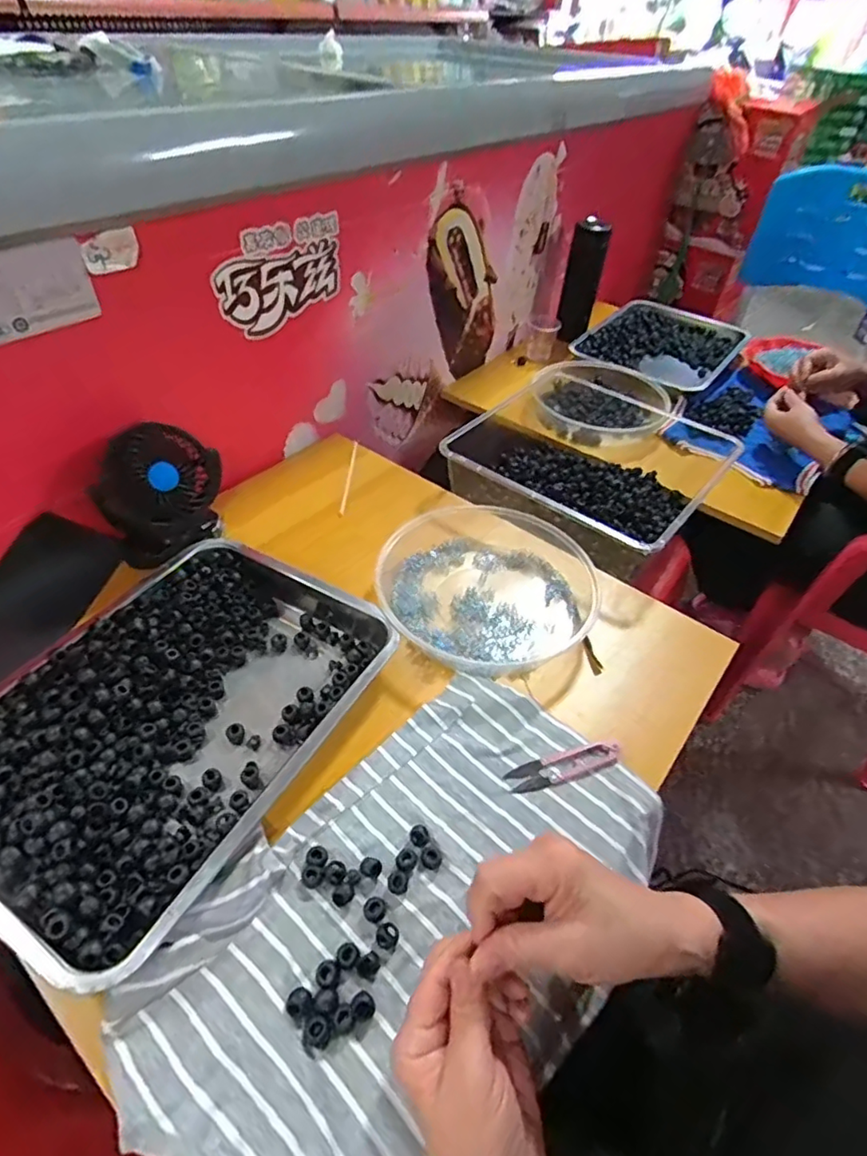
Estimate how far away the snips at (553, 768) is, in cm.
48.8
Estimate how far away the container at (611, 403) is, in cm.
99.8
